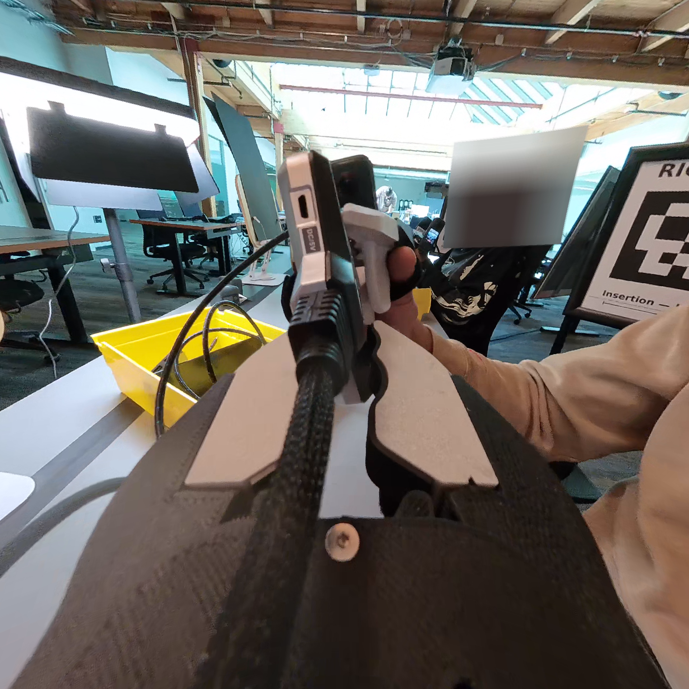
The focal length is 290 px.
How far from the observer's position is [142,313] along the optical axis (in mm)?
2666

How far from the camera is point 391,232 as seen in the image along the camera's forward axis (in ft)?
0.543

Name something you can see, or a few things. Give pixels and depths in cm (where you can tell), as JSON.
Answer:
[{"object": "yellow bin", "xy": [123, 346]}, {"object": "white table", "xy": [56, 410], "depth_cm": 43.0}, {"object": "thick black braided cable", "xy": [313, 410]}, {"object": "beige sleeve", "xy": [559, 391], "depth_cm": 37.1}]

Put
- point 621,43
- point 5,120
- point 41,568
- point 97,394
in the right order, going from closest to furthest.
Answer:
point 41,568, point 5,120, point 97,394, point 621,43

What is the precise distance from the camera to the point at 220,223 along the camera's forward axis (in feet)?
10.821

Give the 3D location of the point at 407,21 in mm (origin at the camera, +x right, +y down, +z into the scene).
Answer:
(819, -4224, 3783)

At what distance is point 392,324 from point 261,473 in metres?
0.197

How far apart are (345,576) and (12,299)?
2.410m

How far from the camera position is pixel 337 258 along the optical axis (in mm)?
93

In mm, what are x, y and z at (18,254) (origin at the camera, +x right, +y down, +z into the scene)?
(-1884, -521, 1670)

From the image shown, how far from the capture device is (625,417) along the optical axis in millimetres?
329

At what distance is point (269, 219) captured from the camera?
1.165 m

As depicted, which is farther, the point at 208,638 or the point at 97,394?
the point at 97,394

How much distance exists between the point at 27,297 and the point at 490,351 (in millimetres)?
3202

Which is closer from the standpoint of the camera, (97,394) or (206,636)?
(206,636)

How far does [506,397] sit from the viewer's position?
373 mm

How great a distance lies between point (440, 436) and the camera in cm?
7.4

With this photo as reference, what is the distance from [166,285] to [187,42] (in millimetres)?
3607
